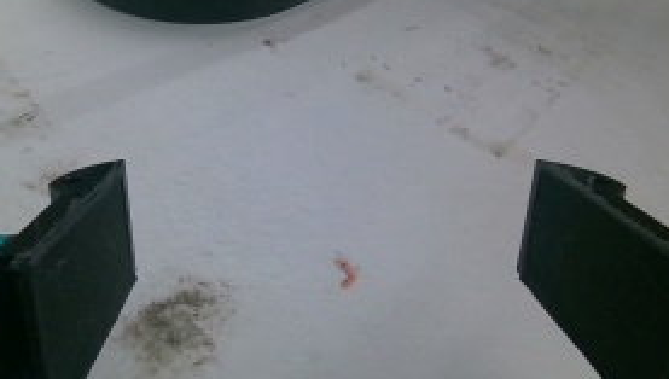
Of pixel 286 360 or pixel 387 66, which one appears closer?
pixel 286 360

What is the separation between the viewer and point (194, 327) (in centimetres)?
14.7

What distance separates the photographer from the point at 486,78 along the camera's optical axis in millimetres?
263

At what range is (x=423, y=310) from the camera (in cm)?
16.4

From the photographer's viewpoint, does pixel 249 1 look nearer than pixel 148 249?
No

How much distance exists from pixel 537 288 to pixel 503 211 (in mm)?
99

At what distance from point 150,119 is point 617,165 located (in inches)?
7.60

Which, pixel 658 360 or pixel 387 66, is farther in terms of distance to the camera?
pixel 387 66

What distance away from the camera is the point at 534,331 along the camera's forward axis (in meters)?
0.165

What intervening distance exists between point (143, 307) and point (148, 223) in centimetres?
3.2

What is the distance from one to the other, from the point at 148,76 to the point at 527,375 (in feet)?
0.612

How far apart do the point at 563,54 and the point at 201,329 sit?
24.3 centimetres

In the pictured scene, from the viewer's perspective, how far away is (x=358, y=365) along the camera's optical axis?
14.8 cm

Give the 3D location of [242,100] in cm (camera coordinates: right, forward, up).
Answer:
(-4.0, 22.3, 3.9)

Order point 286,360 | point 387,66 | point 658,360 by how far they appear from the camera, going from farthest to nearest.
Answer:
1. point 387,66
2. point 286,360
3. point 658,360

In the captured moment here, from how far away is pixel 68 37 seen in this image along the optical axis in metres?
0.239

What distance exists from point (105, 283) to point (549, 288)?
80 mm

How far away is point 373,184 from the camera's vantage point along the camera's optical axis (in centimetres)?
19.9

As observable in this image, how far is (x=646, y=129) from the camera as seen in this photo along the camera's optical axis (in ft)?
0.826

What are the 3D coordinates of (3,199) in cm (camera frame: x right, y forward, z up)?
(-11.2, 16.7, -0.3)

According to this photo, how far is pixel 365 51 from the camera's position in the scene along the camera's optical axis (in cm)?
26.6

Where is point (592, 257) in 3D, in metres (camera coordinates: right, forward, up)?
(0.041, 0.089, -0.011)

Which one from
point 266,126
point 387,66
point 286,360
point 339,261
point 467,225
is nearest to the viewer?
point 286,360
